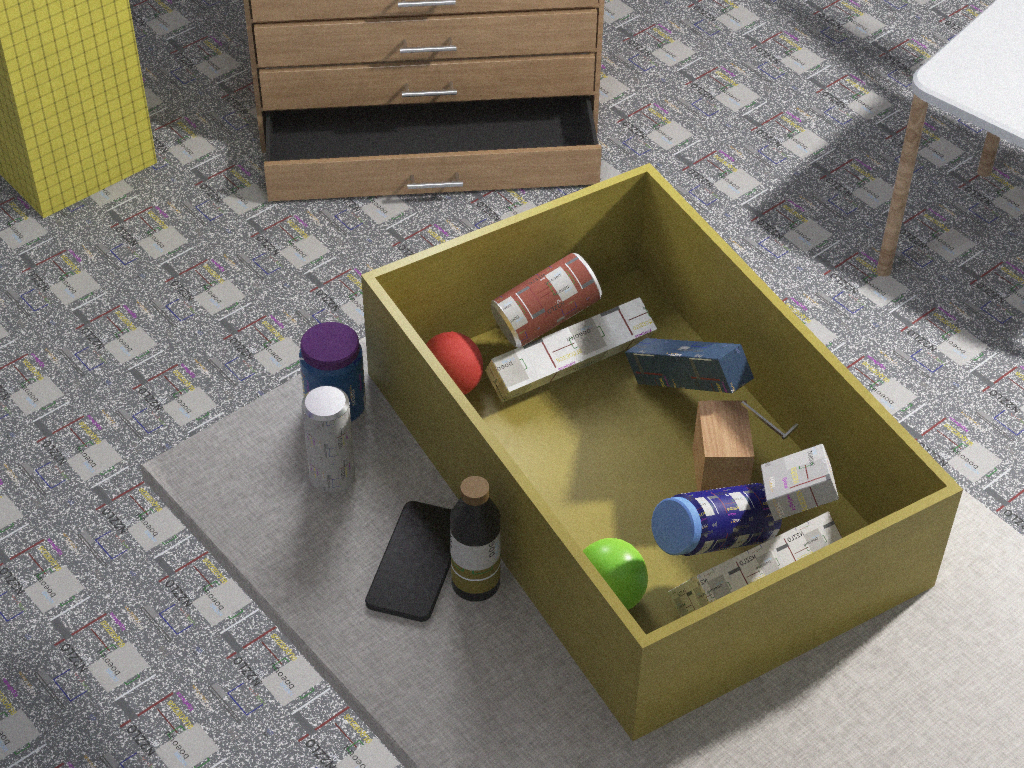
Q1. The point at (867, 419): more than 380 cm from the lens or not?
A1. no

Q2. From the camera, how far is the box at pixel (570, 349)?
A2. 223 cm

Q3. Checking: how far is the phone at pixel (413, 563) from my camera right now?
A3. 206 cm

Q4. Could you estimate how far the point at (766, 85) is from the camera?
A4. 392 cm

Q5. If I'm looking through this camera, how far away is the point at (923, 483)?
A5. 197 cm

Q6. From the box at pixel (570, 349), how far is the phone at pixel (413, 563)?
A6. 35 cm

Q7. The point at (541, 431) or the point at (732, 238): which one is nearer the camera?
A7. the point at (541, 431)

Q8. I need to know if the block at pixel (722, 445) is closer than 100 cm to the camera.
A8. no

